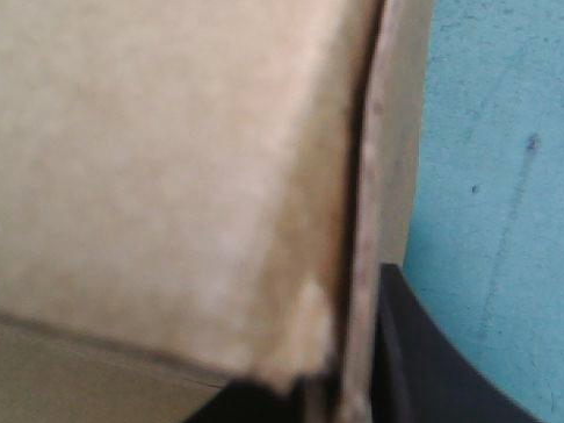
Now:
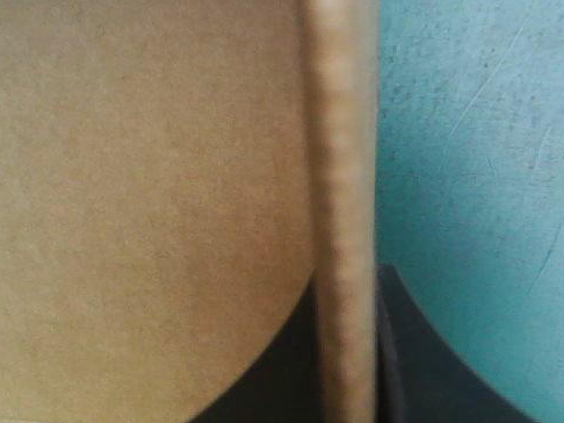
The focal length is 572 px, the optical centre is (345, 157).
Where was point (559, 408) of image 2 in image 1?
hidden
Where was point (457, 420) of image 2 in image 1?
on the gripper
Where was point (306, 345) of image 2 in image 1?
on the gripper
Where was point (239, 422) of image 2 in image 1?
on the gripper
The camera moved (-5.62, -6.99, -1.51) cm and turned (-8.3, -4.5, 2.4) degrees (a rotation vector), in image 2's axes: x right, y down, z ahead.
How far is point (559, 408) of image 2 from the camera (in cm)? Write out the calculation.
Same point in image 1: hidden, so can't triangulate
Depth by eye ≈ 29.0 cm
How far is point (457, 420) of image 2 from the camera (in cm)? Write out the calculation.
Same point in image 1: it moves with the camera, so can't triangulate
Depth by eye ≈ 6.8 cm
